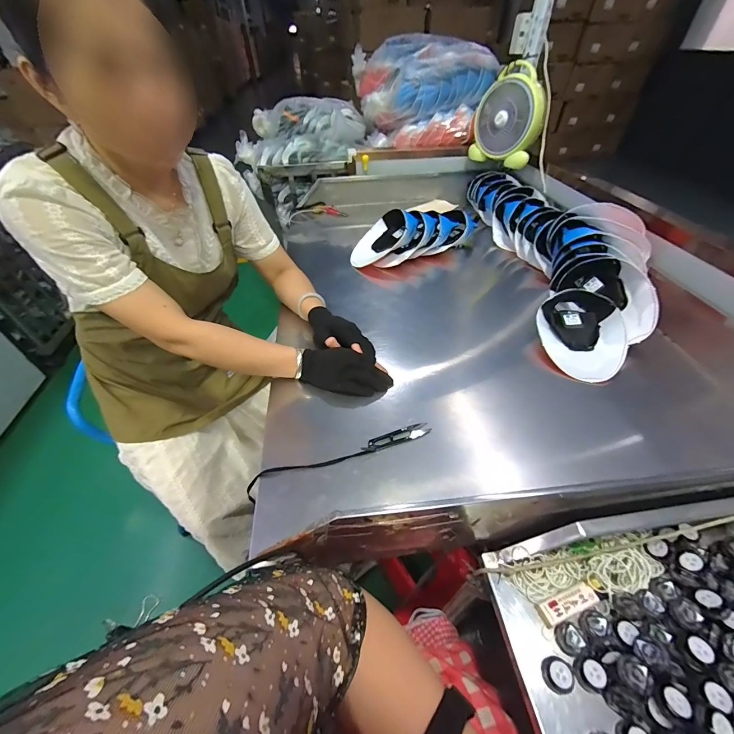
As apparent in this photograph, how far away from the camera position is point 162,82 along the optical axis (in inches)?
17.02

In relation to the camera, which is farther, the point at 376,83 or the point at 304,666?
the point at 376,83

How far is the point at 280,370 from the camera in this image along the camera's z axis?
574mm

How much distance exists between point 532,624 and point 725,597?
203 mm

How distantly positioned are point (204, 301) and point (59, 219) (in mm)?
242

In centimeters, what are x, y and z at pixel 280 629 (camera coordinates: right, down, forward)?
(-5.2, 15.9, 19.7)

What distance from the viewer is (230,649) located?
0.531ft

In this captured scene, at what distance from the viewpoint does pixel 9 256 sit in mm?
1466

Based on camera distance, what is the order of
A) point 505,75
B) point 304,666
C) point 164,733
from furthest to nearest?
point 505,75 → point 304,666 → point 164,733

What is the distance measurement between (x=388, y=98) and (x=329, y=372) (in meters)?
1.10

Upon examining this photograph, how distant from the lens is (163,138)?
491mm

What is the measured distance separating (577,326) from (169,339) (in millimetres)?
752

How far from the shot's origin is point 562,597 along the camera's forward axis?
370mm

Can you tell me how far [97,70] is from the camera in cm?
38.9

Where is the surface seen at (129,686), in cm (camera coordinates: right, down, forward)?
(-9.3, 12.6, 12.8)

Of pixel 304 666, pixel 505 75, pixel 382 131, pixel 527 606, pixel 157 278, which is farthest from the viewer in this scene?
pixel 382 131

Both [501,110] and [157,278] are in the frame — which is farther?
[501,110]

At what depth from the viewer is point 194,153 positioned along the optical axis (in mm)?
594

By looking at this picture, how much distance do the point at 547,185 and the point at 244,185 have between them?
913 mm

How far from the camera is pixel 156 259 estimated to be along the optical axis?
0.56 m

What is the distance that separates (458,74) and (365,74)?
47.5 cm

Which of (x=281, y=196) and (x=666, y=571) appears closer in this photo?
(x=666, y=571)

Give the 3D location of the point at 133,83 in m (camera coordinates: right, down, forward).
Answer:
(-0.290, -0.351, 0.404)
